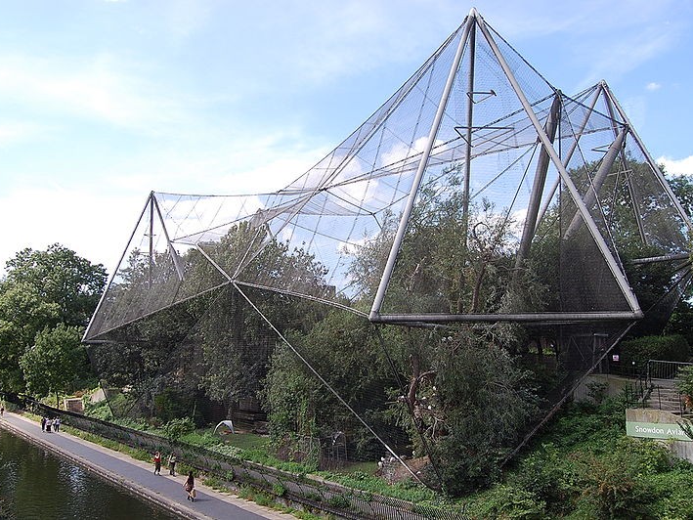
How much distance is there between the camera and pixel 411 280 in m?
13.2

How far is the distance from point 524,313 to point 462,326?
2700 mm

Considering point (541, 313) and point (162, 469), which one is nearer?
point (541, 313)

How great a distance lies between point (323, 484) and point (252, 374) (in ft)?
27.3

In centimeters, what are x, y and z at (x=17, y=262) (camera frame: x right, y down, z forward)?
(-2717, 20, 5219)

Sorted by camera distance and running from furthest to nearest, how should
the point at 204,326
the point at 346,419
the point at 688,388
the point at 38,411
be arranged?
the point at 38,411, the point at 204,326, the point at 346,419, the point at 688,388

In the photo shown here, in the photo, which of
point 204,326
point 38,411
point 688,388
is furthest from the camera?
point 38,411

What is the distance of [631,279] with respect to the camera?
19.3m

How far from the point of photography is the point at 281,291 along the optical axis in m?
16.8

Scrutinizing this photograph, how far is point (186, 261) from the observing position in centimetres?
2391

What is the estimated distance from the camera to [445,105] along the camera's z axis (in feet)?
45.1

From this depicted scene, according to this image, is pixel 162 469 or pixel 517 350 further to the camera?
pixel 162 469

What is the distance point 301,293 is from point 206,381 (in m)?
11.7

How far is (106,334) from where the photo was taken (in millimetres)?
28038

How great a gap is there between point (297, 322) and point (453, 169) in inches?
228

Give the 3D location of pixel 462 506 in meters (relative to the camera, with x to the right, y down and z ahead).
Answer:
(2.46, 5.21, 13.38)

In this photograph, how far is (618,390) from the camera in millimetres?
18393

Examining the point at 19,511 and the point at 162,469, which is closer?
the point at 19,511

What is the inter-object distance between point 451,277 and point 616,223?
8477 millimetres

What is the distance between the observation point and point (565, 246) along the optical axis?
13761mm

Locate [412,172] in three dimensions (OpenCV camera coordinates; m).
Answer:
(1.52, -2.00, 14.49)

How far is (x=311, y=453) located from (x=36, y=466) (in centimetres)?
1092

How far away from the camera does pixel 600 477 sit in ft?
37.4
